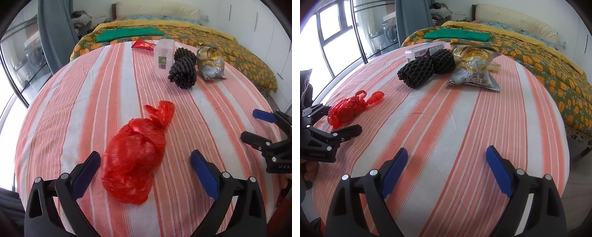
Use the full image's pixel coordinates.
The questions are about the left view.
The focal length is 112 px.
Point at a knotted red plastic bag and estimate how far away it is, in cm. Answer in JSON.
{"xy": [135, 160], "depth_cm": 7.9}
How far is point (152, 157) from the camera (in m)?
0.085
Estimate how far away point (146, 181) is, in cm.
8.2
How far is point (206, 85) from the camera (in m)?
0.189
